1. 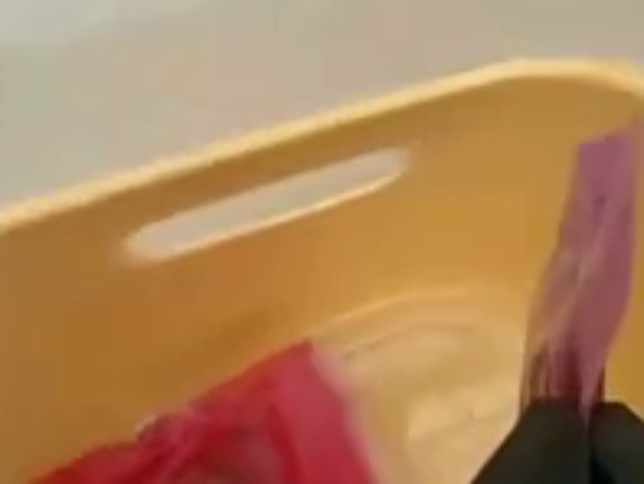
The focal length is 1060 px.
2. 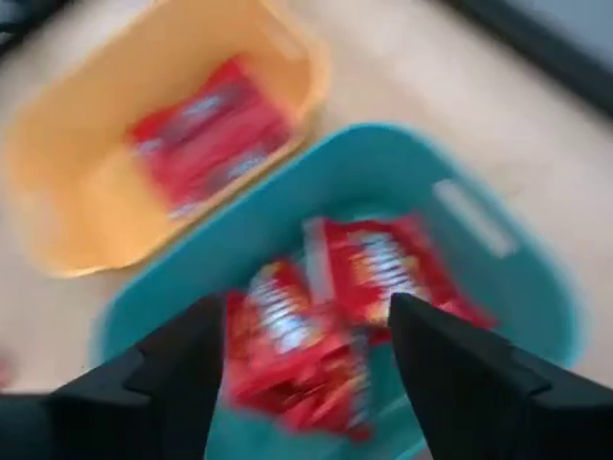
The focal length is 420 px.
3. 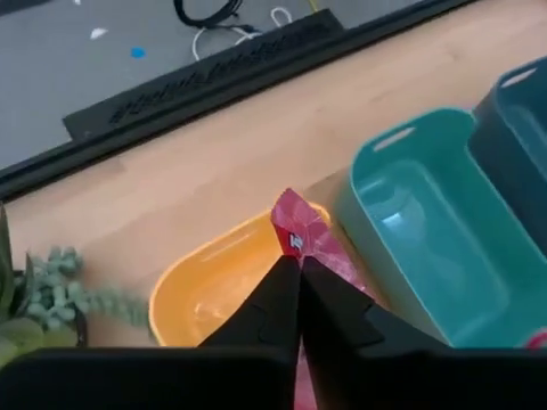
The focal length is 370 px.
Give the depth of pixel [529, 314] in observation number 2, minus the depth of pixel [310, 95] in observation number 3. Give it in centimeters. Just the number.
-20.2
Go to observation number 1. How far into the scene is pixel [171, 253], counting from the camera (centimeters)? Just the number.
17.5
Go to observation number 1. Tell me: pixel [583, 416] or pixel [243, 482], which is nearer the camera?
pixel [583, 416]
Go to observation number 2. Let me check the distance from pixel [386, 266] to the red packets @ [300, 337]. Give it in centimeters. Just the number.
5.9
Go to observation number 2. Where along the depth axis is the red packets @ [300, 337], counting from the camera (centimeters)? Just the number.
21.3
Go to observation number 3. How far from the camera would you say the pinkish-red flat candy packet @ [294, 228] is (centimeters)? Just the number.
11.3
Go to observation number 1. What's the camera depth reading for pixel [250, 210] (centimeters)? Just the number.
17.2
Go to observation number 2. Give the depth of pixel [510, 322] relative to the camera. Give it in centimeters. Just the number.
20.6
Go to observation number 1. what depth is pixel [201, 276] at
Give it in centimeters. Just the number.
18.5
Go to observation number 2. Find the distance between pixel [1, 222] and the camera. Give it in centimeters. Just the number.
33.8
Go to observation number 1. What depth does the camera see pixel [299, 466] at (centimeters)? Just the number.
20.0
